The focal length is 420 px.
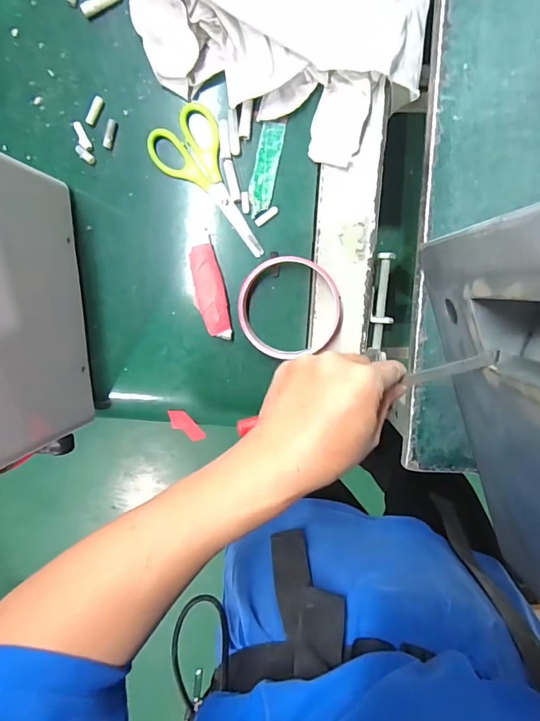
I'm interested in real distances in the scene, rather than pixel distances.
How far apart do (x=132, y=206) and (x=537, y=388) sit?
1.092ft

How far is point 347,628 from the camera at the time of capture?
0.305 m

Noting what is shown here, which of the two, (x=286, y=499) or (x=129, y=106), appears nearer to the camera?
(x=286, y=499)

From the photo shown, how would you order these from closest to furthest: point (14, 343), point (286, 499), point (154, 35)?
point (286, 499) < point (14, 343) < point (154, 35)

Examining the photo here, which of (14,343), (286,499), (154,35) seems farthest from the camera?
(154,35)

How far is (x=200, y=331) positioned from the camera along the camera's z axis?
0.368 metres

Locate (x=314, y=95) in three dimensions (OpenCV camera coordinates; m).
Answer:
(0.036, -0.212, 0.334)

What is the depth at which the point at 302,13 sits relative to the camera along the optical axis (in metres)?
0.293

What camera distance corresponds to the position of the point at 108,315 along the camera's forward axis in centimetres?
37.4

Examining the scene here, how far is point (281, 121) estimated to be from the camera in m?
0.343

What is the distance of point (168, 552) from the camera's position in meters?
0.206

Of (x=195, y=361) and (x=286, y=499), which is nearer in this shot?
(x=286, y=499)

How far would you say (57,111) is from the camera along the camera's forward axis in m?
0.352

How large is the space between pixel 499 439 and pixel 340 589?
0.169m

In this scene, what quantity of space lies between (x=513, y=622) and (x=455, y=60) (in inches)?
17.78

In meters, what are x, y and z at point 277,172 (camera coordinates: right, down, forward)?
(0.007, -0.157, 0.349)

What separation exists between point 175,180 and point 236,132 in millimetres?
64

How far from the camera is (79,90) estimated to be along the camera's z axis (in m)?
0.352

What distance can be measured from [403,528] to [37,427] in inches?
13.55

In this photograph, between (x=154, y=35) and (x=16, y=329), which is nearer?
(x=16, y=329)

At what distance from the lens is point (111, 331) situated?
1.233 feet

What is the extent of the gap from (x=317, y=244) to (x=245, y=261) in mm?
63

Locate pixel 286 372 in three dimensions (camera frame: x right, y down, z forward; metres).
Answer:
(0.010, 0.007, 0.246)
